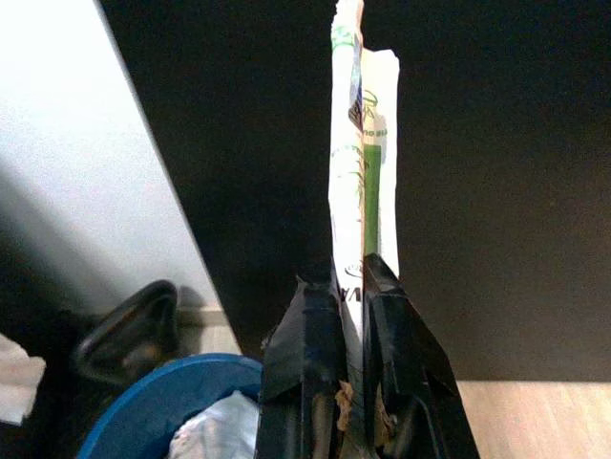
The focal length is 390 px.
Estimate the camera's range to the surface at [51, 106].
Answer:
Roughly 0.503 metres from the viewpoint.
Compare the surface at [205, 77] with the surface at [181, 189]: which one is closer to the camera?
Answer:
The surface at [205, 77] is closest.
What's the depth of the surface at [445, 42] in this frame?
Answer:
The depth is 0.291 metres.
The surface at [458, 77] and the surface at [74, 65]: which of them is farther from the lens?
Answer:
The surface at [74, 65] sits farther back.
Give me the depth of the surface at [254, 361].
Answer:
Its depth is about 0.533 metres.
